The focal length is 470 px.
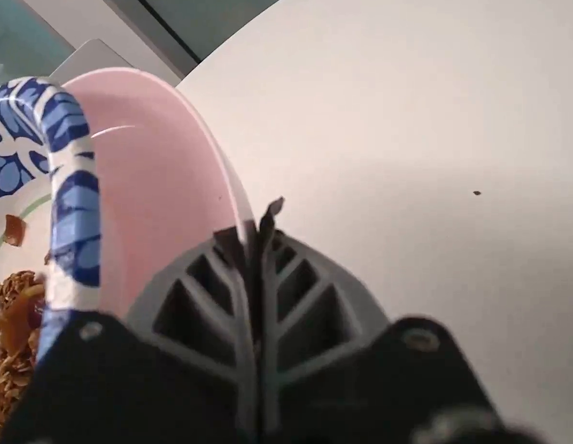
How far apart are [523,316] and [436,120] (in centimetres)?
17.0

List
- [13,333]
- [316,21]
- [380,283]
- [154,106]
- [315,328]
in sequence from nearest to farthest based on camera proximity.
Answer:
[315,328], [154,106], [13,333], [380,283], [316,21]

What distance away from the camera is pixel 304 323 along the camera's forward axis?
0.292 ft

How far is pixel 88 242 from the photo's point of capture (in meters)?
0.10

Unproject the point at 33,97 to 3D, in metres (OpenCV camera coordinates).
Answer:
(-0.086, -0.040, 0.147)

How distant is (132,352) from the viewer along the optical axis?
0.248ft

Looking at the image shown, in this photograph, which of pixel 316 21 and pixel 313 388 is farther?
pixel 316 21

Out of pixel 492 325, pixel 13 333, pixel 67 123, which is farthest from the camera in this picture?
pixel 492 325

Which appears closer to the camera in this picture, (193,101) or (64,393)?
(64,393)

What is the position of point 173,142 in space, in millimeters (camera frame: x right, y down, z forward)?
(-38, -25, 156)

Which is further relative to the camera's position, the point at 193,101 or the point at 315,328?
the point at 193,101

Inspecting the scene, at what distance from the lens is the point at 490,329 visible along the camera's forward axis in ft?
0.91

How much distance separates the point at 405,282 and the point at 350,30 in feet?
1.04

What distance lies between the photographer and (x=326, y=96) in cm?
47.3

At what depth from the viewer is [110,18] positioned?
3.782 ft

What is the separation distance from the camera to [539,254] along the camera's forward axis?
280 millimetres

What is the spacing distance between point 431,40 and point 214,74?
334 millimetres

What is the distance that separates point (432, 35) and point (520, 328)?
283 mm

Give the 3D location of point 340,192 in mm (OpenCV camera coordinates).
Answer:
(45, -22, 395)

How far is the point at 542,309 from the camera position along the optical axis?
0.868ft

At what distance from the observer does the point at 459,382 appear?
0.07m

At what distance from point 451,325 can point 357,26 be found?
352 mm

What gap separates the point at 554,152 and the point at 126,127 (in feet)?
0.89
